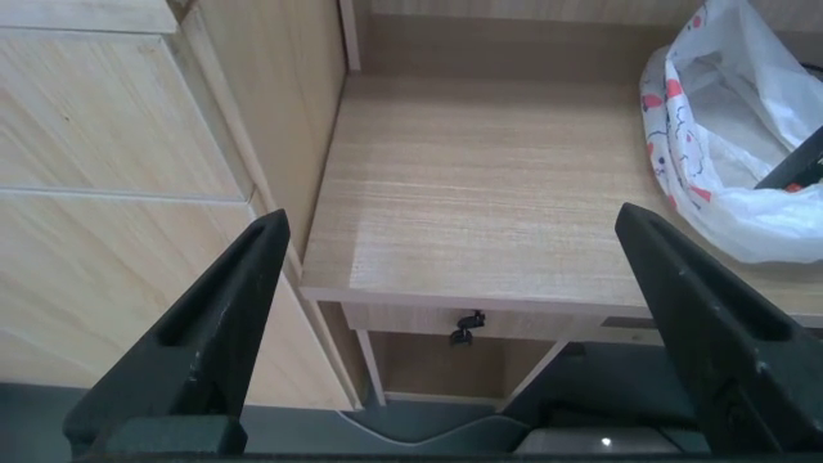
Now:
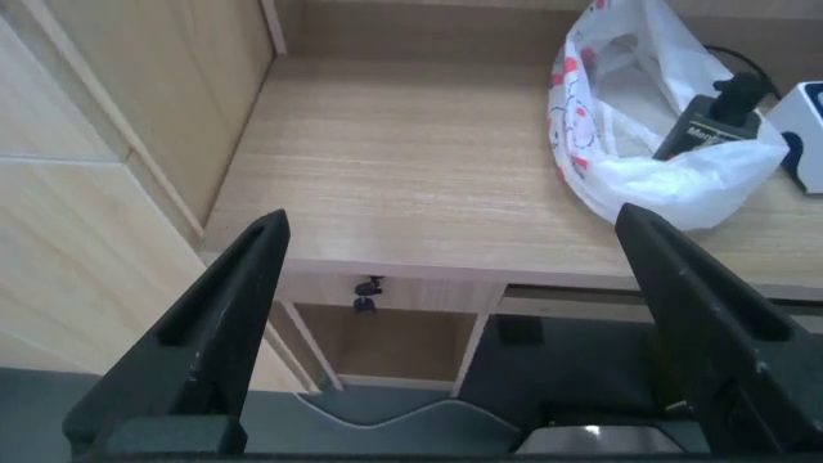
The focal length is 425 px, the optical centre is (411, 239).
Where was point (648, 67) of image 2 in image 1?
[736, 85]
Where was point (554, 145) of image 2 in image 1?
[659, 172]
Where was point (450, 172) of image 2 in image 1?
[550, 200]
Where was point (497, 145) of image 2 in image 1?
[593, 170]
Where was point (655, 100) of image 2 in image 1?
[748, 121]
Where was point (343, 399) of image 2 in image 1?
[386, 415]
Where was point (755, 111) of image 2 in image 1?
out of view
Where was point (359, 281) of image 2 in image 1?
[462, 314]
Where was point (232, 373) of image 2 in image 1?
on the gripper
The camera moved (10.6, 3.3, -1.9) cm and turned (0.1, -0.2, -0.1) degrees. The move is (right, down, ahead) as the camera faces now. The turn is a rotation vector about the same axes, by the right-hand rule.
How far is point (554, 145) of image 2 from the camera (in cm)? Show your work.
Same point in image 1: (659, 172)
Lens distortion: small
Without the rotation = (659, 172) rotated by (-0.1, 0.2, 0.1) degrees = (661, 173)
Parallax in x = 661 - 554 = 107 px
Pixels from centre = 661 - 411 = 250 px
Depth = (focal length * move right - pixels from centre * move ahead) / parallax = (425 * 10.6 - 250 * (-1.9)) / 107 = (4505 - (-475)) / 107 = 4980 / 107 = 46.5 cm
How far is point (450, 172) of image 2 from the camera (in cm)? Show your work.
Same point in image 1: (550, 200)
Lens distortion: small
Without the rotation = (550, 200) rotated by (-0.1, 0.2, 0.1) degrees = (552, 201)
Parallax in x = 552 - 450 = 102 px
Pixels from centre = 552 - 411 = 141 px
Depth = (focal length * move right - pixels from centre * move ahead) / parallax = (425 * 10.6 - 141 * (-1.9)) / 102 = (4505 - (-267.9)) / 102 = 4772.9 / 102 = 46.8 cm
